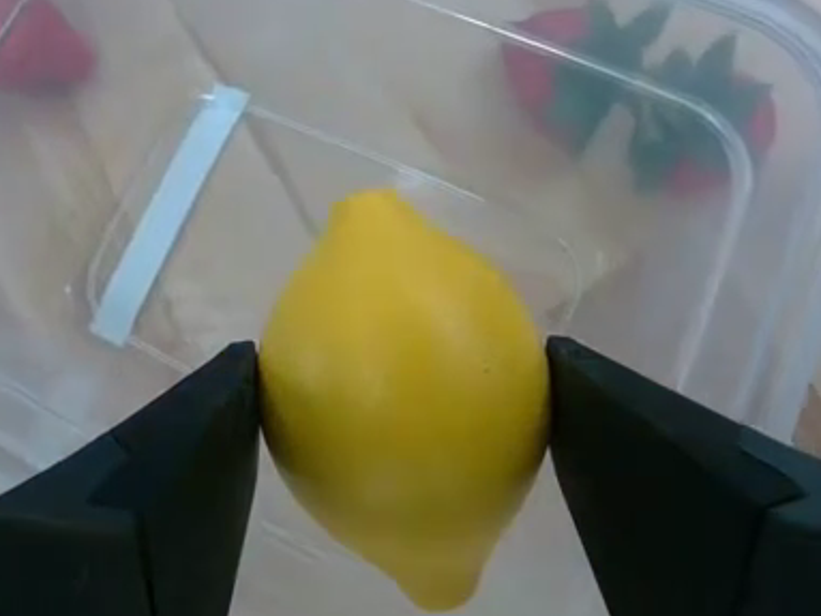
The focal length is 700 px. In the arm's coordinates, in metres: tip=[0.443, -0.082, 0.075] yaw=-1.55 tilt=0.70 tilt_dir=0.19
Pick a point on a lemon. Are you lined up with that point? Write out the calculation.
Lemon: at (406, 393)
Where the gripper would land if lowered vertically: (398, 373)
Error right in the picture ≈ 0.002 m
Error up in the picture ≈ -0.006 m
Picture right, in the arm's axes = (cos(yaw), sin(yaw)) = (cos(-1.55), sin(-1.55)) = (0.021, -1.000)
Picture up, in the arm's axes = (-sin(yaw), cos(yaw)) = (1.000, 0.021)
Move = error right · picture right + error up · picture up = 0.002 · (0.021, -1.000) + (-0.006) · (1.000, 0.021) = (-0.006, -0.002) m
New position = tip + move = (0.443, -0.082) + (-0.006, -0.002) = (0.437, -0.084) m
Distance to move = √((-0.006)² + (-0.002)²) = 0.006 m
Lined up (within 0.02 m)? 0.006 < 0.02, so yes
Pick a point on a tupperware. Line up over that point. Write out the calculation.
Tupperware: at (284, 159)
Where the gripper would land if lowered vertically: (398, 373)
Error right in the picture ≈ -0.035 m
Error up in the picture ≈ 0.076 m
Picture right, in the arm's axes = (cos(yaw), sin(yaw)) = (cos(-1.55), sin(-1.55)) = (0.021, -1.000)
Picture up, in the arm's axes = (-sin(yaw), cos(yaw)) = (1.000, 0.021)
Move = error right · picture right + error up · picture up = -0.035 · (0.021, -1.000) + 0.076 · (1.000, 0.021) = (0.075, 0.037) m
New position = tip + move = (0.443, -0.082) + (0.075, 0.037) = (0.518, -0.045) m
Distance to move = √(0.075² + 0.037²) = 0.084 m
Lined up already (within 0.02 m)? 0.084 ≥ 0.02, so no
